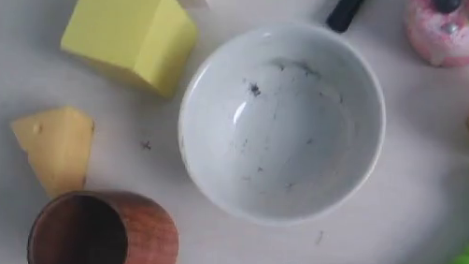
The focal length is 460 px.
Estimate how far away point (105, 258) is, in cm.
33.2
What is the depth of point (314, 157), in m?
0.312
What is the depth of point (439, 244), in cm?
29.7
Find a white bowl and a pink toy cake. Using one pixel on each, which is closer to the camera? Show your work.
White bowl: at (283, 118), depth ≈ 32.1 cm
Pink toy cake: at (460, 20), depth ≈ 27.5 cm
Comparison: 27.5 < 32.1
Answer: pink toy cake
